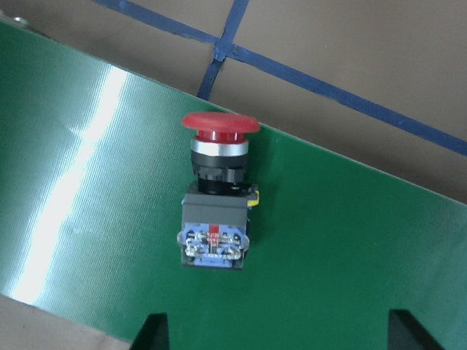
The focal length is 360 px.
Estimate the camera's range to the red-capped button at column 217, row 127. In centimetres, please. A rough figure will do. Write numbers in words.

Seventeen centimetres.

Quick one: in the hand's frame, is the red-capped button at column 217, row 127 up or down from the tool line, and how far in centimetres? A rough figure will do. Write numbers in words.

Eight centimetres up.

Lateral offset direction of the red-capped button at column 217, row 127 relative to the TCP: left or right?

Left.

